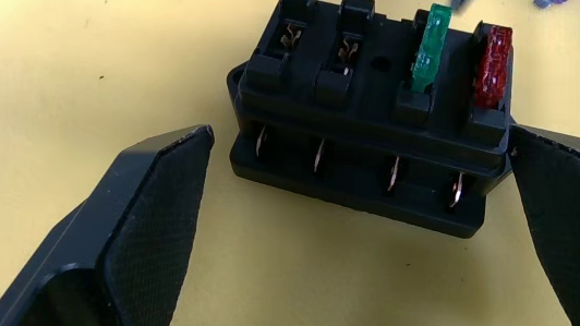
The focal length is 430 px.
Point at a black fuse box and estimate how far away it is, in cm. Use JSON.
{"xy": [336, 128], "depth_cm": 9.6}
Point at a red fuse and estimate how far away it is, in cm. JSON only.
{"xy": [491, 80], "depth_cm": 8.8}
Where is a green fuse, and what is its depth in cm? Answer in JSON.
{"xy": [429, 57], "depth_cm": 9.0}
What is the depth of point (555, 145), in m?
0.08
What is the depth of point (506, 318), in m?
0.09
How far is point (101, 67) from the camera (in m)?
0.14
